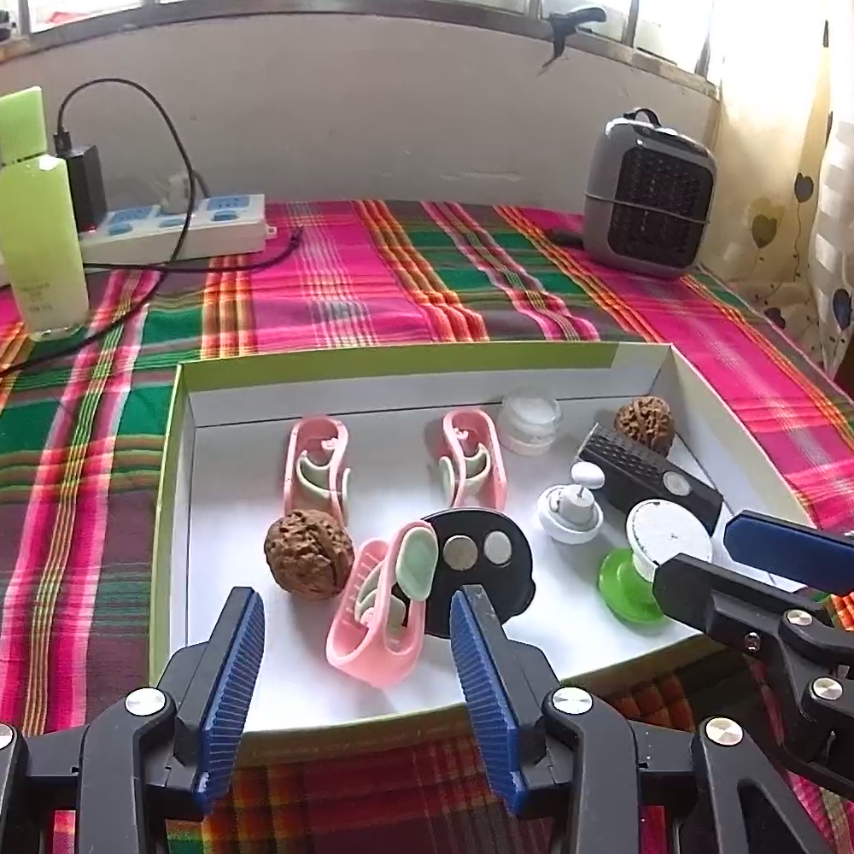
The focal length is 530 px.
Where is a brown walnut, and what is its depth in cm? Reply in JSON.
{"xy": [310, 552], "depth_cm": 15.5}
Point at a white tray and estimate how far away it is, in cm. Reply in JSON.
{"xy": [220, 416], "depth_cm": 22.0}
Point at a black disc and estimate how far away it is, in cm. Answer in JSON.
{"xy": [476, 561], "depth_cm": 15.5}
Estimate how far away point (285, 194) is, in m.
0.514
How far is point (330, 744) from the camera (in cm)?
11.8
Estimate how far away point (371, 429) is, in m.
0.226
